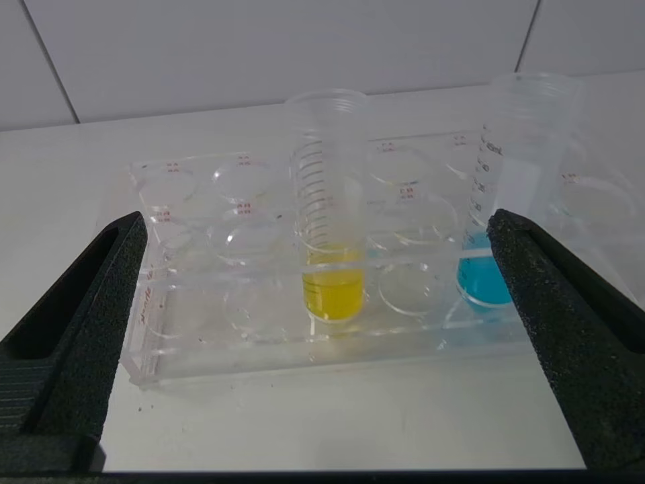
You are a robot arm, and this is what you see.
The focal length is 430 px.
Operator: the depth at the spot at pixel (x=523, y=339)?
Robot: 23.6cm.
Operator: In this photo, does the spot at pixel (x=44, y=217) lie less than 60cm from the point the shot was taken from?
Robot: Yes.
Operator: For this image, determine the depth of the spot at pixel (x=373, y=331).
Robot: 23.5cm.
